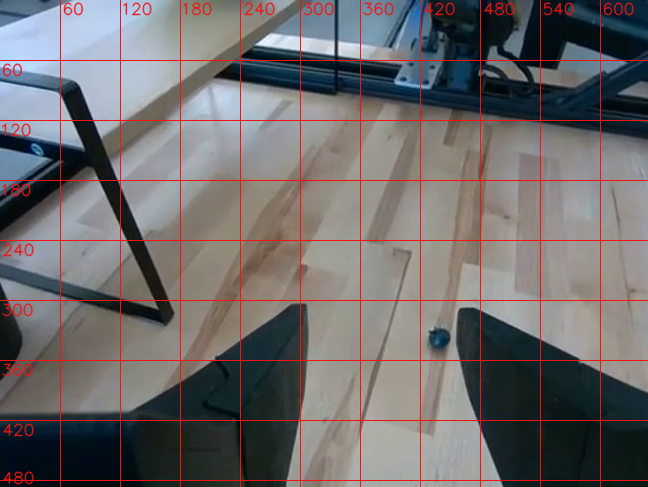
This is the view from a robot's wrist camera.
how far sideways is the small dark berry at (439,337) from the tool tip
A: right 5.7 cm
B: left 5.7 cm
A: right 5.7 cm
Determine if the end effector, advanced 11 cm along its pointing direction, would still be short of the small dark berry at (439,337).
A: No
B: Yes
B: Yes
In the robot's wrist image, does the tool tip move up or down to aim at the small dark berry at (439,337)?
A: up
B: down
B: down
